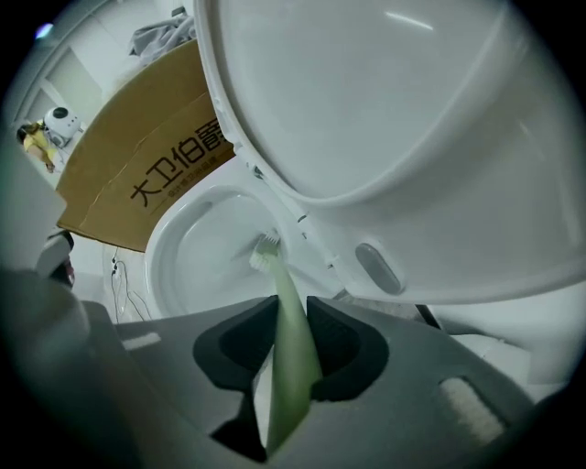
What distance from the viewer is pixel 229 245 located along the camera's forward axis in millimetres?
381

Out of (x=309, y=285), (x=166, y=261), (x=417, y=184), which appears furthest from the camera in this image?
(x=166, y=261)

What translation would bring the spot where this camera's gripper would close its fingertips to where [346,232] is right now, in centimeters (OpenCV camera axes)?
(4.6, -5.2, -0.9)

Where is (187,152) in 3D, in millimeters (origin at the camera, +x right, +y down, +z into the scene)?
(-275, -204, 280)

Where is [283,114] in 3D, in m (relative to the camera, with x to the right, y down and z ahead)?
(-0.008, -0.095, 0.093)

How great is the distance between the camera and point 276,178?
15.8cm

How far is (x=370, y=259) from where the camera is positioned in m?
0.083

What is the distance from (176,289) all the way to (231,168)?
1.082ft

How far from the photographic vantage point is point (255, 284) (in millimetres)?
361

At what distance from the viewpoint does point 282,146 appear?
0.410 ft

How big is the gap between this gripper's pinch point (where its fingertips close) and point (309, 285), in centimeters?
11.2

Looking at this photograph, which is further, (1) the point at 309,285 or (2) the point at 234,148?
(2) the point at 234,148

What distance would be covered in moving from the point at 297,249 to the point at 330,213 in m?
0.132

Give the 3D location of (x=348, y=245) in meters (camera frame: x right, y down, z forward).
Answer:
(0.044, 0.012, 0.107)

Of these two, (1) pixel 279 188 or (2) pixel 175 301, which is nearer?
(1) pixel 279 188

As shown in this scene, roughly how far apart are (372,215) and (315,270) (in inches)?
6.45

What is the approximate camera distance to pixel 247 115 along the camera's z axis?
144 mm

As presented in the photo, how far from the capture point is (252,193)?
0.267 m

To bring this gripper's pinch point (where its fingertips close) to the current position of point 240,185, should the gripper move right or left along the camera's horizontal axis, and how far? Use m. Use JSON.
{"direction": "left", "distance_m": 0.103}

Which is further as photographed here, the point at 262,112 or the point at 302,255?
the point at 302,255

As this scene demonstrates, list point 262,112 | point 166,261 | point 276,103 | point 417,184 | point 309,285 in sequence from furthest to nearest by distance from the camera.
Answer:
point 166,261 > point 309,285 > point 262,112 > point 276,103 > point 417,184

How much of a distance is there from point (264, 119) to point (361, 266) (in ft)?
0.567

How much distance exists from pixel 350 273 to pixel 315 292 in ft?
0.293

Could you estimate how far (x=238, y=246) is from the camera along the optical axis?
1.310 feet

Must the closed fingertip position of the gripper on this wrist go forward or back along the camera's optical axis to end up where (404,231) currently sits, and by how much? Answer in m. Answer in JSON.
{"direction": "back", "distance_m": 0.055}

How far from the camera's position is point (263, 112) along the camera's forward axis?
11.6 cm

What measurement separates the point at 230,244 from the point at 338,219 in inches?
14.17
